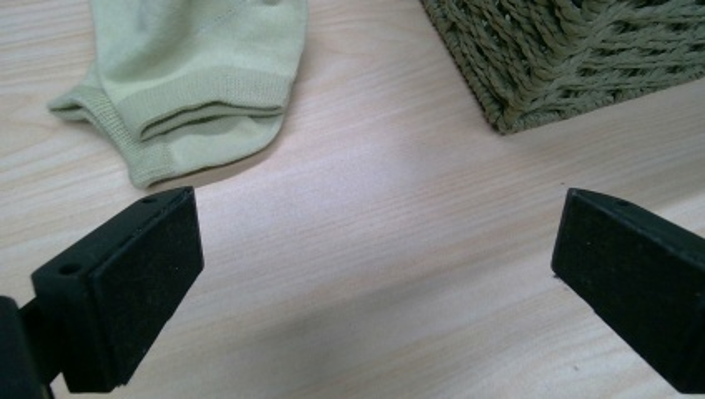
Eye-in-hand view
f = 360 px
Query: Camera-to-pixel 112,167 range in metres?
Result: 0.151 m
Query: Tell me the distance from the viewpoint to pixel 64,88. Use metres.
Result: 0.164 m
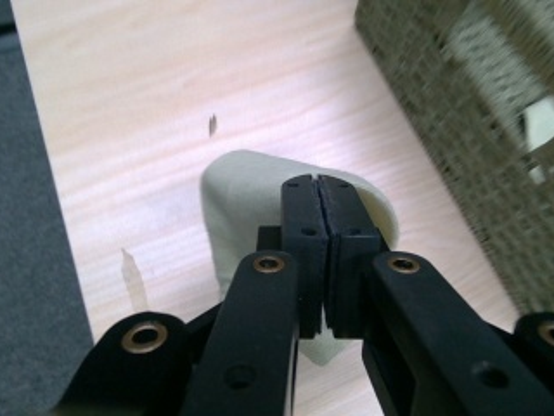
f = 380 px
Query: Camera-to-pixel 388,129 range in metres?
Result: 0.269 m
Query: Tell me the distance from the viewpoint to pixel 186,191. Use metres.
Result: 0.252 m
